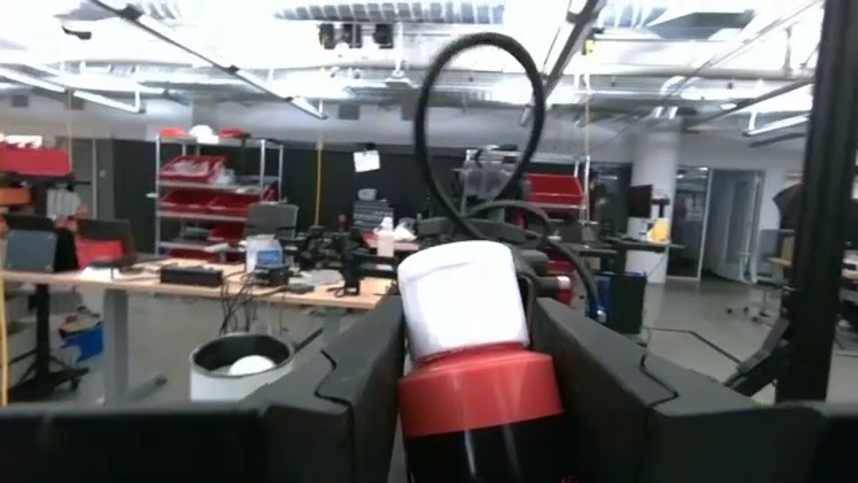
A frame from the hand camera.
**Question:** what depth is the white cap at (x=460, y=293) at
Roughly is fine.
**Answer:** 9 centimetres

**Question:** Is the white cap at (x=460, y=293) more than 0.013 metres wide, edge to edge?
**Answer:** yes

